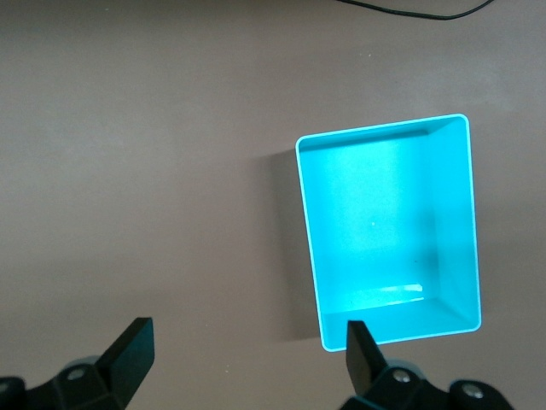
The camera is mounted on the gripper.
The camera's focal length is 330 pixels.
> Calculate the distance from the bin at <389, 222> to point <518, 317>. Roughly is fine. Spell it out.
Three hundred four millimetres
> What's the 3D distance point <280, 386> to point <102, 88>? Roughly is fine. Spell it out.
Six hundred fifteen millimetres
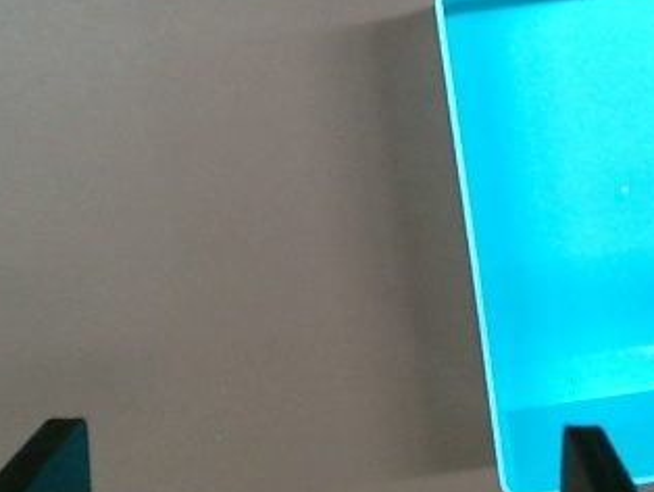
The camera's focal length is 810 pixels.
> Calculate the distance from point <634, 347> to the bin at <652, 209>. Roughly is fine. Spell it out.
One hundred three millimetres
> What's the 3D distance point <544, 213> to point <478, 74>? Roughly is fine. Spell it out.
One hundred twelve millimetres
